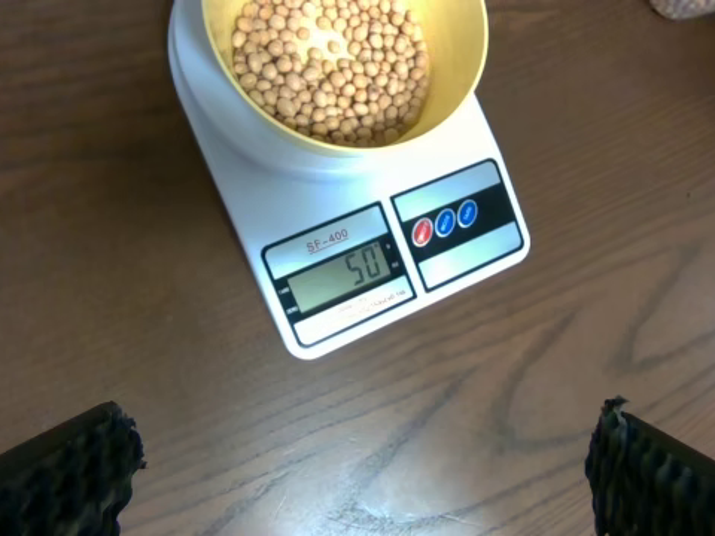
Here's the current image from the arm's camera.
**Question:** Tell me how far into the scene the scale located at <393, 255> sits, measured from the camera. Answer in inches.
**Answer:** Depth: 10.1 in.

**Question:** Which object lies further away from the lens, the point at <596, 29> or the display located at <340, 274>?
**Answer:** My answer is the point at <596, 29>.

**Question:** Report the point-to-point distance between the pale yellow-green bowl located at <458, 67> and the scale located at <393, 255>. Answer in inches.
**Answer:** Close to 3.8 in.

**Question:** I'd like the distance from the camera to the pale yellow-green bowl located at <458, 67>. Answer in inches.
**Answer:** Its depth is about 8.7 in.

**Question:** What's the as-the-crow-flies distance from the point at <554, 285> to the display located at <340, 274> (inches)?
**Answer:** They're about 5.5 in apart.

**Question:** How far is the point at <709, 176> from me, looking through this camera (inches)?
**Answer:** About 13.0 in from the camera.

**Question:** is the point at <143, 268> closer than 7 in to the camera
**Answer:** no

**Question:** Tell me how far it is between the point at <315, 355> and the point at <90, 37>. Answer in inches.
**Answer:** Just about 8.0 in.

